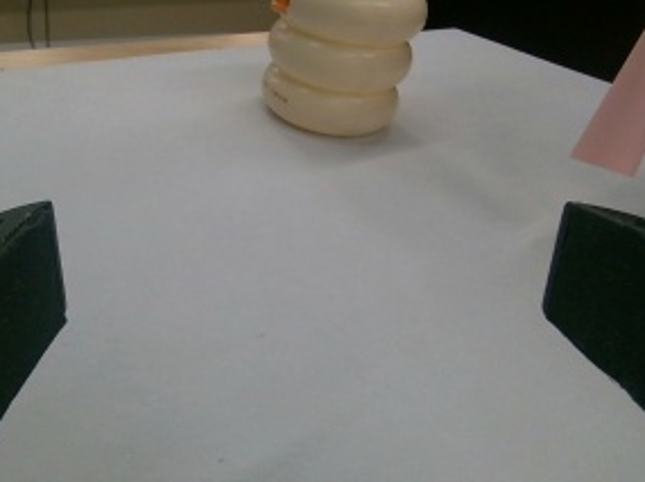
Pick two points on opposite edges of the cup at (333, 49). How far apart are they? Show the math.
Real size: about 9.7 cm
Edges: (270, 33), (409, 68)
Size in pixels = sqrt((409 - 270)^2 + (68 - 33)^2) = 143 px
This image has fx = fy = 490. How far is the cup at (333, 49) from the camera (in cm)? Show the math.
Depth = focal length * real size / size in pixels = 490 * 9.7 / 143 = 33.2 cm
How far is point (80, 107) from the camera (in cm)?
34.4
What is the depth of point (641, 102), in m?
0.243
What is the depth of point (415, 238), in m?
0.265
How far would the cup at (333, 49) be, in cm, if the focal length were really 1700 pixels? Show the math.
Depth = focal length * real size / size in pixels = 1700 * 9.7 / 143 = 115.3 cm
